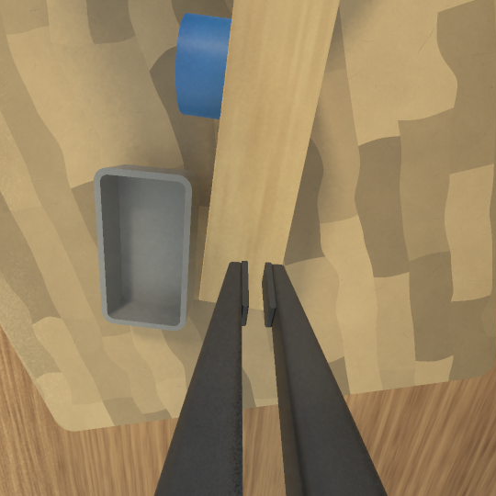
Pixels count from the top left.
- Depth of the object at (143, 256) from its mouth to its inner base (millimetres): 29
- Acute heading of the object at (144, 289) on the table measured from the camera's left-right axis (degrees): 84
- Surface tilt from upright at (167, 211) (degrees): 90
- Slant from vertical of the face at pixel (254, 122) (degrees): 90
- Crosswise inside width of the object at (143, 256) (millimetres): 58
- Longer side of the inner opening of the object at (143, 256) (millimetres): 113
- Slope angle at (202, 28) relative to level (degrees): 34
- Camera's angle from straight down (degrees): 19
